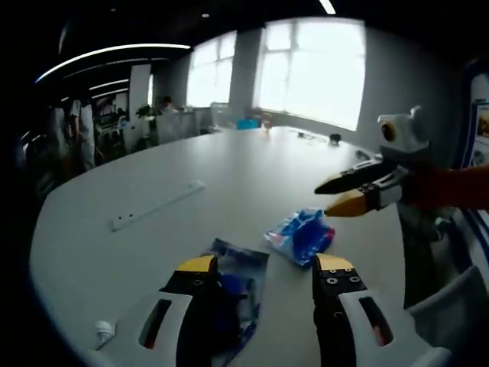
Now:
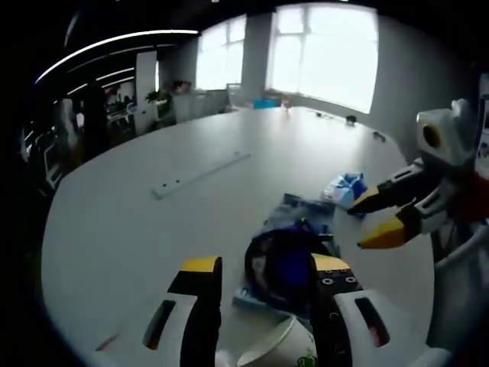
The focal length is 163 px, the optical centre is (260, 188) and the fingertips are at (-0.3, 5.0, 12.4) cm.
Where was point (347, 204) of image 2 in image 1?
[288, 252]
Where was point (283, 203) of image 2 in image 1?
[210, 249]
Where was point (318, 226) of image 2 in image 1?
[242, 280]
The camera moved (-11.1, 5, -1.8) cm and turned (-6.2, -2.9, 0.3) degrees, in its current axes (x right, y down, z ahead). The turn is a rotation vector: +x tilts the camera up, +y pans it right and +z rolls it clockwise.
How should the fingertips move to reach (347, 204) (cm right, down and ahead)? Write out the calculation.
Match in image 1: (288, 252)
Lens distortion: too large to triangulate
Estimated depth ≈ 29.1 cm
Right of the camera ≈ 17.3 cm
Down from the camera ≈ 3.3 cm
From the fingertips = (right, down, depth) − fingertips = (17.3, 3.3, 29.1) − (-0.3, 5.0, 12.4) = (17.6, -1.7, 16.7) cm
Between the fingers? no
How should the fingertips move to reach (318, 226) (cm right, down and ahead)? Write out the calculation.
Match in image 1: (242, 280)
Lens distortion: too large to triangulate
Estimated depth ≈ 25.2 cm
Right of the camera ≈ 9.7 cm
Down from the camera ≈ 6.4 cm
From the fingertips = (right, down, depth) − fingertips = (9.7, 6.4, 25.2) − (-0.3, 5.0, 12.4) = (10.0, 1.4, 12.8) cm
Between the fingers? no
